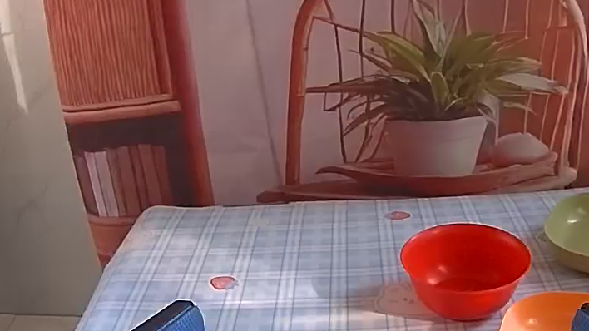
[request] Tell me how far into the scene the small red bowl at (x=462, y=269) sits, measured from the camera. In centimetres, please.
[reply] 56.7cm
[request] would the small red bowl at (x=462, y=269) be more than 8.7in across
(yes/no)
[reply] no
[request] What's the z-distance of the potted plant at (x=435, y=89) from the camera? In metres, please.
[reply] 0.784m
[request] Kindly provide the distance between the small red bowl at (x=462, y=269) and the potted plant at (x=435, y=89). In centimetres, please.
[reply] 28.8cm
